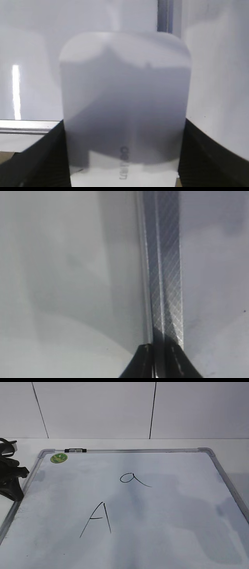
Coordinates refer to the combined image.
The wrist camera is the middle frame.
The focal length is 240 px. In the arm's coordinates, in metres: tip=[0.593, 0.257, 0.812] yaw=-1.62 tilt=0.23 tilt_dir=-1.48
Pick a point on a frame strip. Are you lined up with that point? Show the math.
Frame strip: pixel (164, 263)
Where the gripper would land: (157, 362)
Error right in the image ≈ 0.004 m
Error up in the image ≈ 0.051 m
Image right, in the arm's axes = (cos(yaw), sin(yaw)) = (cos(-1.62), sin(-1.62)) = (-0.049, -0.999)
Image up, in the arm's axes = (-sin(yaw), cos(yaw)) = (0.999, -0.049)
Move = error right · image right + error up · image up = 0.004 · (-0.049, -0.999) + 0.051 · (0.999, -0.049) = (0.051, -0.006) m
Goal = tip + move = (0.593, 0.257) + (0.051, -0.006) = (0.644, 0.251) m
Length of the move = √(0.051² + (-0.006)²) = 0.051 m
Lined up (within 0.02 m)? 0.051 ≥ 0.02, so no
